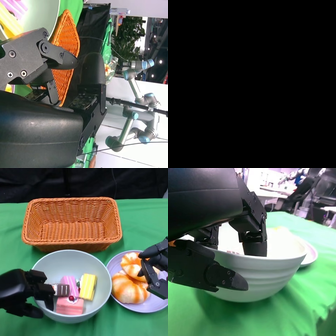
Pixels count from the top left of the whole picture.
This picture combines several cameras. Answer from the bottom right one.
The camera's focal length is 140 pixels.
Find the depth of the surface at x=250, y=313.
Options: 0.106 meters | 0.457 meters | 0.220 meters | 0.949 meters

0.220 meters

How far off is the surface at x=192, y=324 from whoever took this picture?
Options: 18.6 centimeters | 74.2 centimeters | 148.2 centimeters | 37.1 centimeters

18.6 centimeters

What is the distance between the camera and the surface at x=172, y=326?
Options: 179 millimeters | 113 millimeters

179 millimeters

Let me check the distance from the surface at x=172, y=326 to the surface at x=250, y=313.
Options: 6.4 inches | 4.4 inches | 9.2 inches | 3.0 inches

4.4 inches

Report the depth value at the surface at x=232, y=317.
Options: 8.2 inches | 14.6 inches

8.2 inches

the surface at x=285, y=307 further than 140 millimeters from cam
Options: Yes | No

Yes

